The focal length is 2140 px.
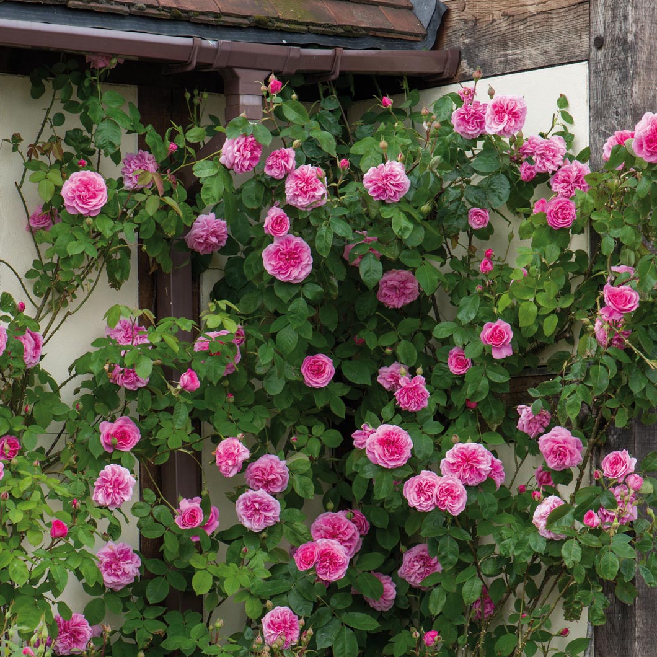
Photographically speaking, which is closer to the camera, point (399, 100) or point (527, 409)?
point (527, 409)

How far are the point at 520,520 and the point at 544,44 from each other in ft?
5.91

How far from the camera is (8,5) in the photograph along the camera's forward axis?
7.15 meters

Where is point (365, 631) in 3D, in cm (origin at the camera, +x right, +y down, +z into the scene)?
(14, 117, 823)

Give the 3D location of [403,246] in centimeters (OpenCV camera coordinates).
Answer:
(28, -30, 799)

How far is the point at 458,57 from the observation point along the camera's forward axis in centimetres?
873

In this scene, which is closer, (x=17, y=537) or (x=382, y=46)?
(x=17, y=537)

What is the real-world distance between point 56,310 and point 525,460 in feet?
6.13

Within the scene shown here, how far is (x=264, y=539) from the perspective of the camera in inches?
310

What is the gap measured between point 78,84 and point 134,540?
5.79ft

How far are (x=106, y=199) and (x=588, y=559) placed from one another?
2.16 m

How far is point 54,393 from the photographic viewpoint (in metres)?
7.68

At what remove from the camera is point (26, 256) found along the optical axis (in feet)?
25.7

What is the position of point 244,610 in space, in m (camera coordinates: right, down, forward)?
(-0.35, 1.16, 8.79)

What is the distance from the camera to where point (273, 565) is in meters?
7.96

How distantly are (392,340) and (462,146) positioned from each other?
0.79m

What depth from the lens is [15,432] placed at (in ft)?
24.6

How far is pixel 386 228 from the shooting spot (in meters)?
7.86

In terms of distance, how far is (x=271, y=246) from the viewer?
7.63 meters

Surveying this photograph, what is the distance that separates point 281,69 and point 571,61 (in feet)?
3.57
